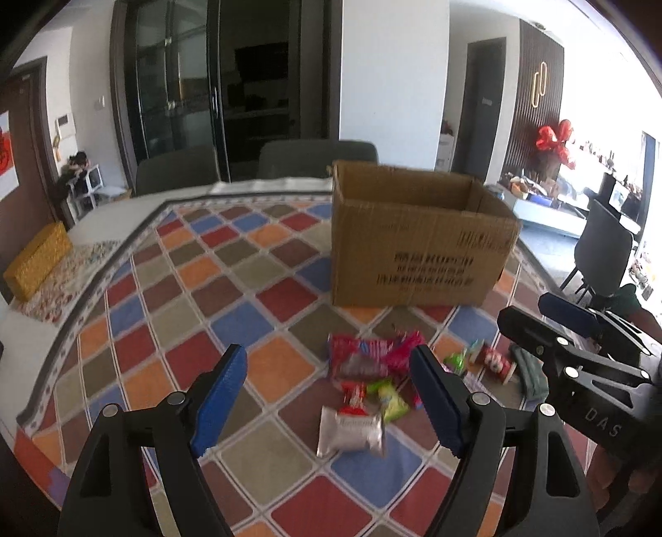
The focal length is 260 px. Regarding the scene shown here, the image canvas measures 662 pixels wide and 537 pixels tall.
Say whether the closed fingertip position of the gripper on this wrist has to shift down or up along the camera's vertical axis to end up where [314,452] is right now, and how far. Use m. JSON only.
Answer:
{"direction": "down", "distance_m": 0.126}

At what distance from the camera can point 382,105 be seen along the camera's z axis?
1125mm

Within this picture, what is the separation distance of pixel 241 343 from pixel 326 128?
1.374 meters

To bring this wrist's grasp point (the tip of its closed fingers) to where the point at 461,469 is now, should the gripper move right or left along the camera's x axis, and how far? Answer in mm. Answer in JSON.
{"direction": "right", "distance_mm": 36}

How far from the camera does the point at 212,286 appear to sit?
361mm

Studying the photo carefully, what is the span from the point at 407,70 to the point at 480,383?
1.469 m

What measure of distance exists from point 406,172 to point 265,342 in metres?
0.306

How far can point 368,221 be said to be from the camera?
0.799 feet

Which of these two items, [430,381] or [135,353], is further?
[135,353]

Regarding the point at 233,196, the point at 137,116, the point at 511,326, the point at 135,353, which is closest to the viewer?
the point at 511,326

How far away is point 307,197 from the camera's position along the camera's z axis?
0.607 meters

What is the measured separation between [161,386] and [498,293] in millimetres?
509

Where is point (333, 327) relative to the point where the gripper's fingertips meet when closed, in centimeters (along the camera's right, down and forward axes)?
(0.7, 2.3, 18.2)

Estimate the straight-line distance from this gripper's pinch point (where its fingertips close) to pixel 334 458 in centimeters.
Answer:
14.6

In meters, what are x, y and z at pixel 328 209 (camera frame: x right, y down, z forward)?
(0.001, -0.160, 0.553)

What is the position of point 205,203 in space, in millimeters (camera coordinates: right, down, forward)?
(-325, -208, 601)

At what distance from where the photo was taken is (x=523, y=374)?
235 mm

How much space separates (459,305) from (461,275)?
0.222 ft

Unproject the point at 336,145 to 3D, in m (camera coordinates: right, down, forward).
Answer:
(0.026, -0.413, 0.698)

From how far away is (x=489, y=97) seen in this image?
1.964 meters

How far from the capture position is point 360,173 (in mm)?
346

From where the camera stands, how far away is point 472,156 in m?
2.652

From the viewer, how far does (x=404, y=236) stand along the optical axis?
0.834ft

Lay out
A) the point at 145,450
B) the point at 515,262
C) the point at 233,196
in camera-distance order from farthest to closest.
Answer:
the point at 233,196 → the point at 515,262 → the point at 145,450

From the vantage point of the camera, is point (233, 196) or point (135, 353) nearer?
point (135, 353)

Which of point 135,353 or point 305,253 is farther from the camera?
point 305,253

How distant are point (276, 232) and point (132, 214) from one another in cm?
52.1
